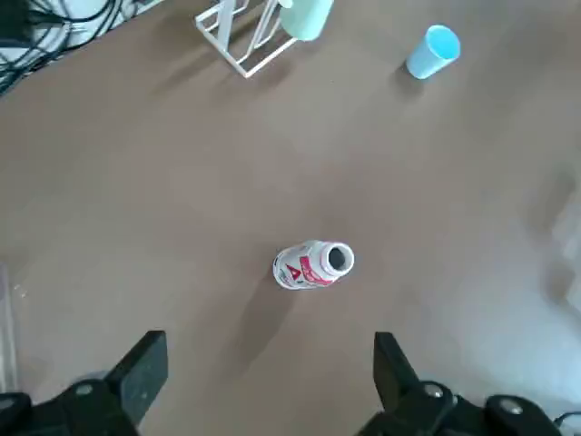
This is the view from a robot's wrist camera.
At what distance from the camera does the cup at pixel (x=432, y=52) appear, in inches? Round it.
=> Roughly 26 inches.
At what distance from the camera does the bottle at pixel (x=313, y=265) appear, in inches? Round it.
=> Roughly 17 inches.
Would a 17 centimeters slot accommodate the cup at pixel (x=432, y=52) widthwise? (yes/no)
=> Yes.
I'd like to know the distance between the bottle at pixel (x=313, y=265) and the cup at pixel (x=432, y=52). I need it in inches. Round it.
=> Roughly 20 inches.
